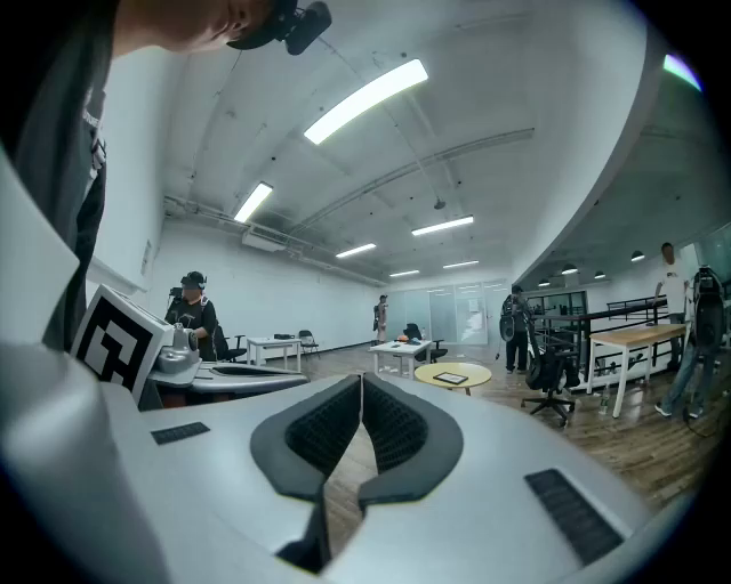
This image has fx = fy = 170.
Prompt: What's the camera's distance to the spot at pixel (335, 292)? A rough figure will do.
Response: ~240 inches

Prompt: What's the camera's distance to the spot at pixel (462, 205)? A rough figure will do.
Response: ~142 inches

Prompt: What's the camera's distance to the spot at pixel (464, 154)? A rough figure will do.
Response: ~76 inches

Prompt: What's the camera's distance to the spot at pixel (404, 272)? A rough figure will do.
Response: ~275 inches

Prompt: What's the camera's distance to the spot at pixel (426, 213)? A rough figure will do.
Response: ~160 inches

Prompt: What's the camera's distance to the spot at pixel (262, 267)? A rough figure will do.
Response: ~162 inches

